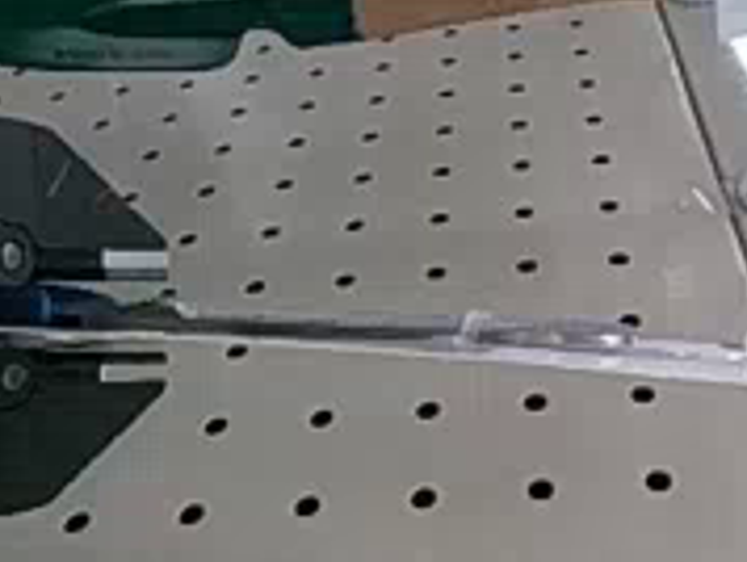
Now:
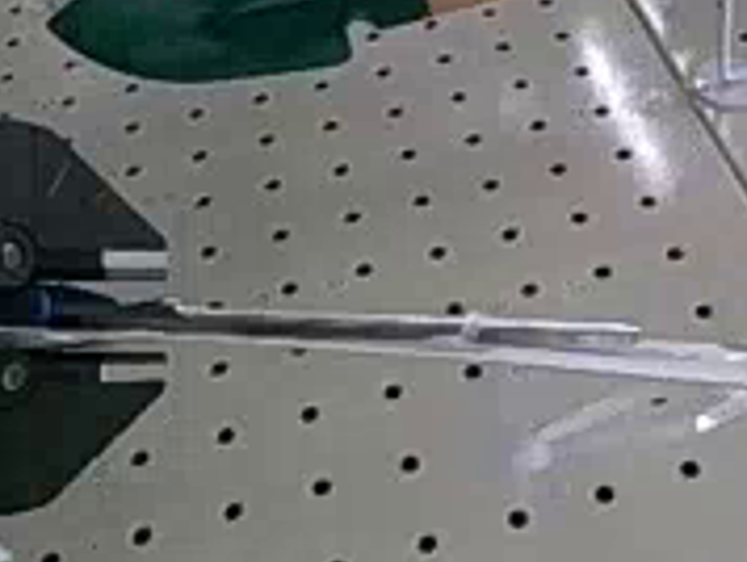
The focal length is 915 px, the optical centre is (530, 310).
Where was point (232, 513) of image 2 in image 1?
out of view
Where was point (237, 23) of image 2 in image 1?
[126, 17]
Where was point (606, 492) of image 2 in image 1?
out of view
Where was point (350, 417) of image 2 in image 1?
[130, 533]
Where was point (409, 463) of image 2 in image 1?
out of view
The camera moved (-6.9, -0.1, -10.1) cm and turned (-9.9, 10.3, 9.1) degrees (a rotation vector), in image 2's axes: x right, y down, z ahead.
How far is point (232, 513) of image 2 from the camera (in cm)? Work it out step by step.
In image 1: out of view, so can't triangulate
Estimated depth: about 29.6 cm
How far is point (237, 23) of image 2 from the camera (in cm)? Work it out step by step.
In image 1: (126, 17)
Lens distortion: small
Without the rotation = (126, 17) rotated by (9.9, -10.3, -9.1) degrees = (-196, -118)
Disparity in x = -196 - 237 = -433 px
Pixels from centre = -196 - 530 = -726 px
Depth = (focal length * move right - pixels from centre * move ahead) / disparity = (915 * (-6.9) - (-726) * (-10.1)) / (-433) = (-6313.5 - 7332.6) / (-433) = -13646.1 / (-433) = 31.5 cm
